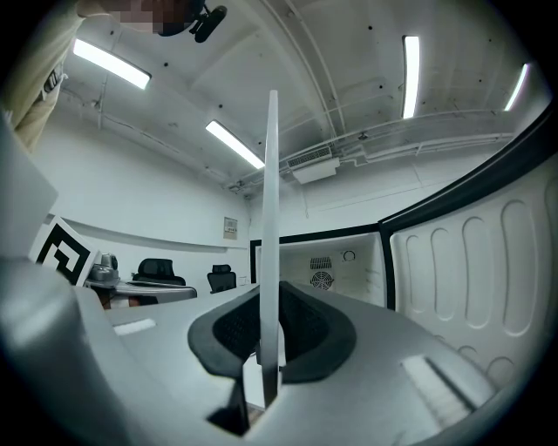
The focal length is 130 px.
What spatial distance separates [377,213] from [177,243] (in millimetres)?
4084

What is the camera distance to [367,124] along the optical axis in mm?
2169

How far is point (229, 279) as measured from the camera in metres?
2.19

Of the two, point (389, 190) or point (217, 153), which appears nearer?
point (389, 190)

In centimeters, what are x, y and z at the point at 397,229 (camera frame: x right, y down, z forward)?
(25.5, 2.0, 22.5)

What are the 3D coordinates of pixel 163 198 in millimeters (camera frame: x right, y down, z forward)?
(-2209, -424, 2072)

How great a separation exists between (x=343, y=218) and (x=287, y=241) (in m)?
2.66

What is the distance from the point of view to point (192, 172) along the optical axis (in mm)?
2678

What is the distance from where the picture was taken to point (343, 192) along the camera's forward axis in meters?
2.75

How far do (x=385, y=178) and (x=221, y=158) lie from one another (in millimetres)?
3708

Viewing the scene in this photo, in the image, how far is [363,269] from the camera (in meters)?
0.45

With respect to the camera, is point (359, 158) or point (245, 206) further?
point (245, 206)

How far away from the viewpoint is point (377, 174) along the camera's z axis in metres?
2.39

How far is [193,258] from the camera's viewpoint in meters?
2.48

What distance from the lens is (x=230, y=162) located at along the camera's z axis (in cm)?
296.6

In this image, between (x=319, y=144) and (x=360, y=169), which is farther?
(x=360, y=169)

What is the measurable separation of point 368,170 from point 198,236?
159.18 inches
